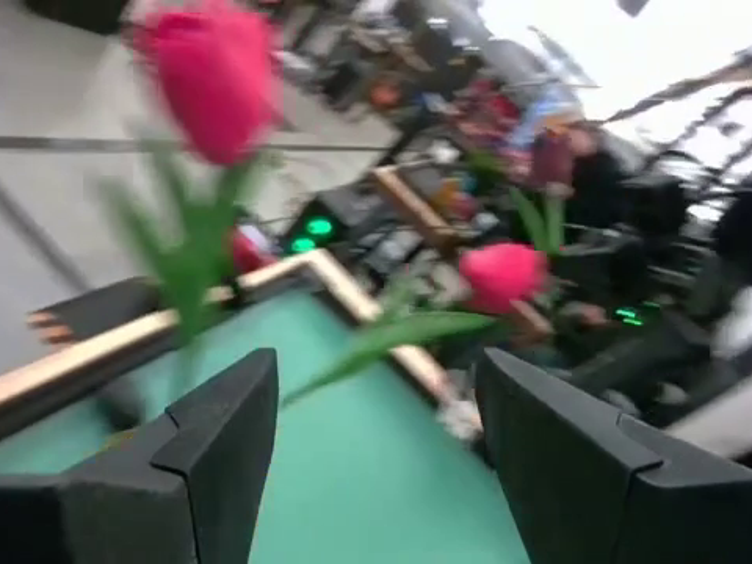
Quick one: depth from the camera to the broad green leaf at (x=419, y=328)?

29.2 centimeters

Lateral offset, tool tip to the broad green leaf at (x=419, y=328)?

right by 3.6 centimeters

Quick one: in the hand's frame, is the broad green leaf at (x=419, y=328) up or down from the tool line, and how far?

down by 6.7 centimeters

